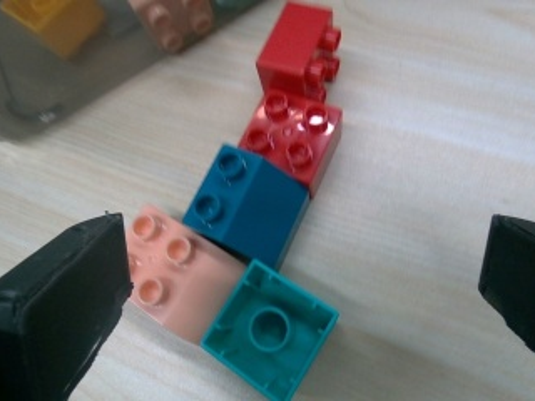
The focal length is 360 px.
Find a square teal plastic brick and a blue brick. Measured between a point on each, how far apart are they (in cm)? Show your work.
Square teal plastic brick: at (264, 338), depth: about 11.5 cm
Blue brick: at (249, 203), depth: about 12.1 cm
Offset in the image plane: about 4.3 cm
Depth offset = 12.1 - 11.5 = 0.6 cm
Total distance = sqrt(offset in the image plane^2 + depth offset^2) = sqrt(4.3^2 + 0.6^2) = 4.3 cm
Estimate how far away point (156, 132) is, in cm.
16.8
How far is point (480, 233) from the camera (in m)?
0.132
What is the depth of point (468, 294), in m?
0.126
